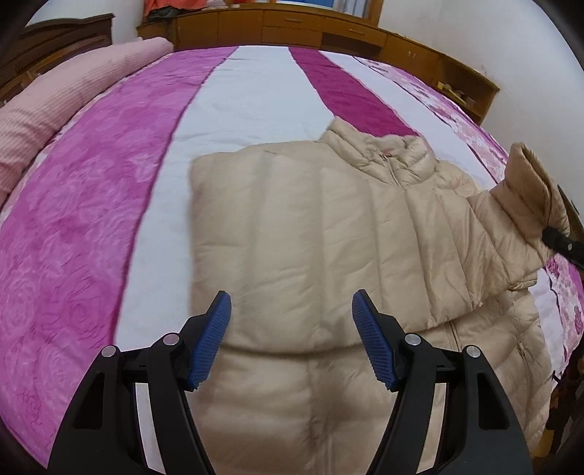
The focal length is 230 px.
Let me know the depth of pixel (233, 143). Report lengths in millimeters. about 297 millimeters
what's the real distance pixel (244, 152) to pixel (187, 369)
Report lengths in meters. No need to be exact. about 0.18 meters
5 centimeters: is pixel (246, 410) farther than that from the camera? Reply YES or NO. YES
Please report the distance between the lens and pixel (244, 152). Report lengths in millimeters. about 187 millimeters
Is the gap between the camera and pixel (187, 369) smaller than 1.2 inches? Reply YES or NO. NO
